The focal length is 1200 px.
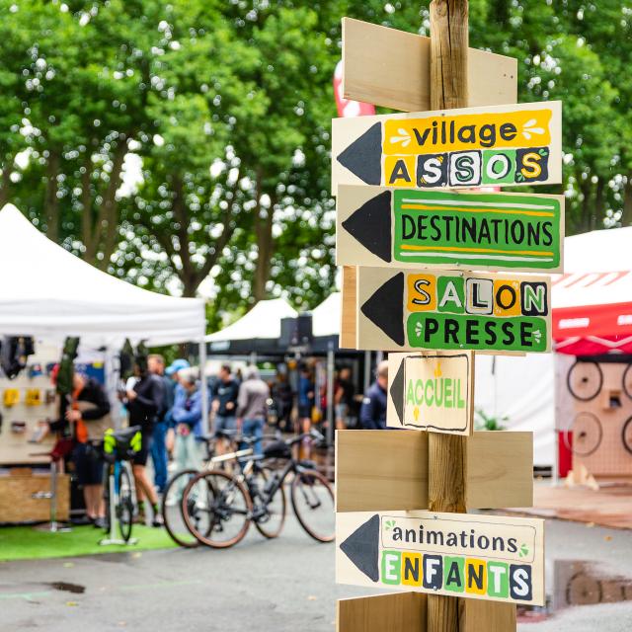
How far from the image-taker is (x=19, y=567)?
1036cm

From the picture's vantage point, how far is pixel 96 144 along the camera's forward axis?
93.1ft

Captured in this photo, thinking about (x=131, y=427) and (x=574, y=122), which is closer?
(x=131, y=427)

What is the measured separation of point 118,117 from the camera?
27281 millimetres

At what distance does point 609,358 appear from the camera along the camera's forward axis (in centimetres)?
1856

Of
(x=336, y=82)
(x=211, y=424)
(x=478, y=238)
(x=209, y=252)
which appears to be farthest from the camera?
(x=209, y=252)

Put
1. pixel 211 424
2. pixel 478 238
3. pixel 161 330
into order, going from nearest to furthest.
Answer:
pixel 478 238 → pixel 161 330 → pixel 211 424

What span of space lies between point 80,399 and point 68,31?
15181 millimetres

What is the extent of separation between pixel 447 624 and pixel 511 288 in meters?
1.09

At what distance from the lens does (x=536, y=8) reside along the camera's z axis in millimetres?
29625

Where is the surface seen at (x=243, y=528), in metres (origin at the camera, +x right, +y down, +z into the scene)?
(-0.70, 2.06, 11.65)

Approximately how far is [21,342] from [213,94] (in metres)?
16.4

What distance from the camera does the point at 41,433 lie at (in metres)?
13.1

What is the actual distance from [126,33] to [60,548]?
57.4 ft

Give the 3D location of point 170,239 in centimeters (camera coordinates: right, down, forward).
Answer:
(-431, -227, 3562)

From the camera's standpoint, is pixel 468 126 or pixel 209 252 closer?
pixel 468 126

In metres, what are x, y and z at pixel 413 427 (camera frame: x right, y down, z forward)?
(0.32, 0.36, 3.92)

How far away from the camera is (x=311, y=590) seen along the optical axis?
9242mm

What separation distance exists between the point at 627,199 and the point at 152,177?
44.1ft

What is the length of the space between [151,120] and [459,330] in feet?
82.5

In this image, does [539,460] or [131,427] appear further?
[539,460]

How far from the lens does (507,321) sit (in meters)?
3.84

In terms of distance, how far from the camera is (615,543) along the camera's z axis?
1196cm
